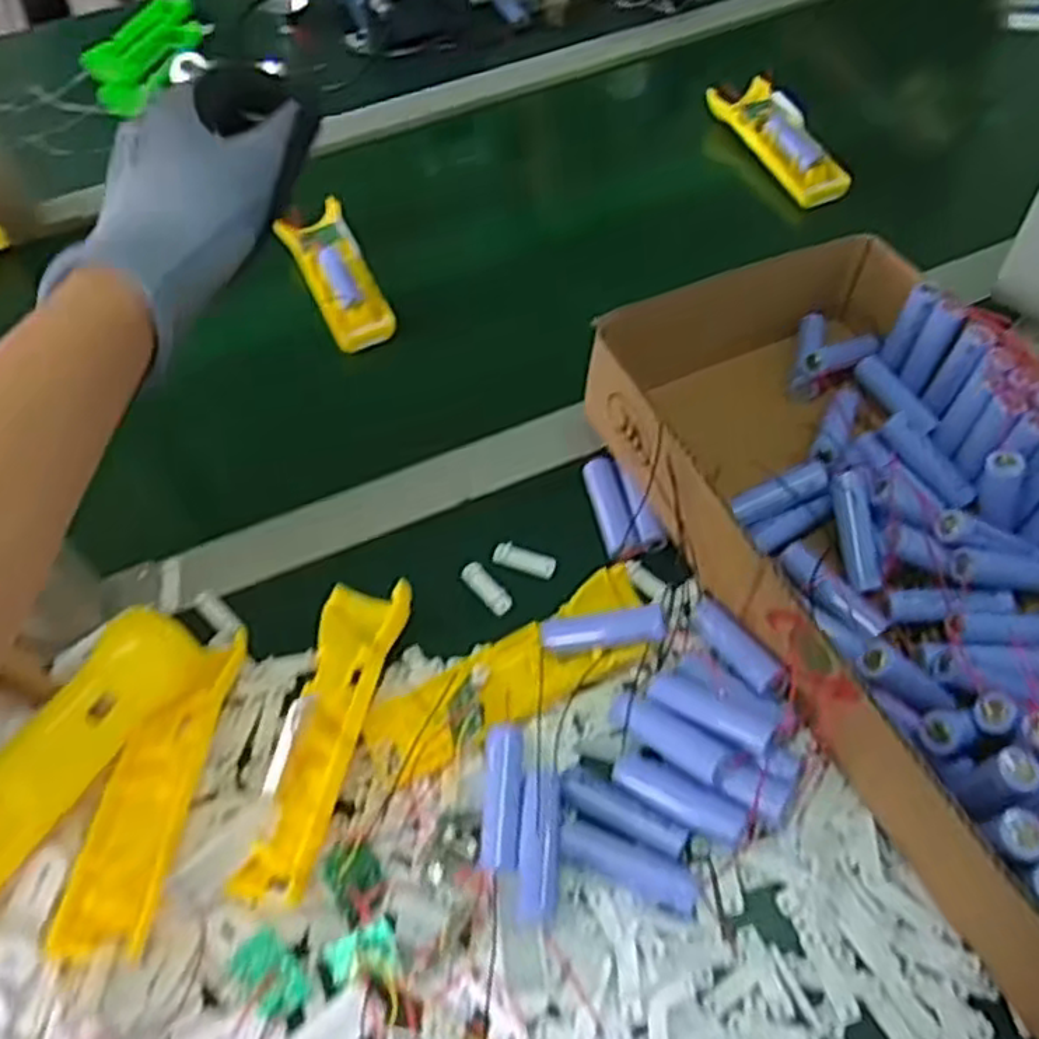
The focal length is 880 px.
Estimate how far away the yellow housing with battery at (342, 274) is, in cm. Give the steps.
Opposite edges: (325, 199), (393, 337)
Real size ~ 11.9 cm
Size in pixels = sqrt((393 - 325)**2 + (337 - 199)**2) = 154 px
Depth = focal length * real size / size in pixels = 880 * 11.9 / 154 = 68.0 cm
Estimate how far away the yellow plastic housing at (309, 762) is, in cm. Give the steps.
Opposite edges: (373, 596), (257, 904)
Real size ~ 16.8 cm
Size in pixels = sqrt((373 - 257)**2 + (904 - 596)**2) = 329 px
Depth = focal length * real size / size in pixels = 880 * 16.8 / 329 = 44.9 cm
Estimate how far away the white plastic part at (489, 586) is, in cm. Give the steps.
Opposite edges: (464, 566), (509, 611)
Real size ~ 3.8 cm
Size in pixels = sqrt((509 - 464)**2 + (611 - 566)**2) = 64 px
Depth = focal length * real size / size in pixels = 880 * 3.8 / 64 = 52.2 cm
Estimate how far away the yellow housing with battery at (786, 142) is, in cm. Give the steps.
Opposite edges: (711, 86), (823, 206)
Real size ~ 13.6 cm
Size in pixels = sqrt((823 - 711)**2 + (206 - 86)**2) = 164 px
Depth = focal length * real size / size in pixels = 880 * 13.6 / 164 = 73.0 cm
